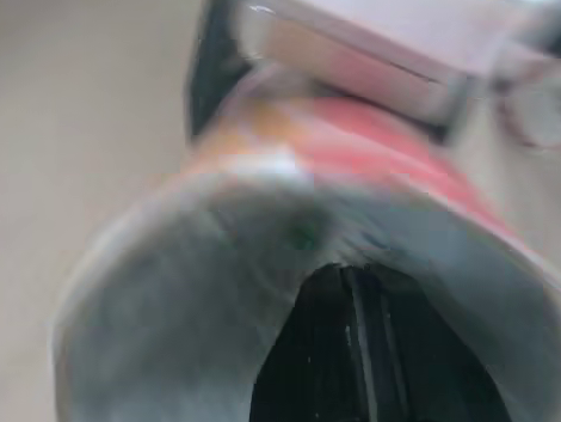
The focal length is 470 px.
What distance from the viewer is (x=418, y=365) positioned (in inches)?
2.41

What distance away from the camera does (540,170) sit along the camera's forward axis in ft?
0.924

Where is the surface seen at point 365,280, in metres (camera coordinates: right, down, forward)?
(0.014, 0.011, 0.076)

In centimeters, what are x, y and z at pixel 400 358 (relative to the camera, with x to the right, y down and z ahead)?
(1.6, 2.0, 6.2)

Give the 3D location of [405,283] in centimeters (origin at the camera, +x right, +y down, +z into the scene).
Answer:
(2.0, 1.2, 7.5)

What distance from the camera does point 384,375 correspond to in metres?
0.060

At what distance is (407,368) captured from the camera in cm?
6.1

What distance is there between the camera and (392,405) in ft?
0.185

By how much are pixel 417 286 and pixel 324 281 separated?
1.5 centimetres

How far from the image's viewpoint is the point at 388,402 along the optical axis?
5.7cm

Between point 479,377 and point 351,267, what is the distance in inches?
1.06

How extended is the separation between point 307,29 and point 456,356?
0.057m

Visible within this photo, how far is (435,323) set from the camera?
6.8 centimetres

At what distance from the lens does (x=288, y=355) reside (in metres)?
0.065

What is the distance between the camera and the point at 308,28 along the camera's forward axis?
0.079m

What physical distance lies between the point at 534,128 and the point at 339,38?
0.788 ft
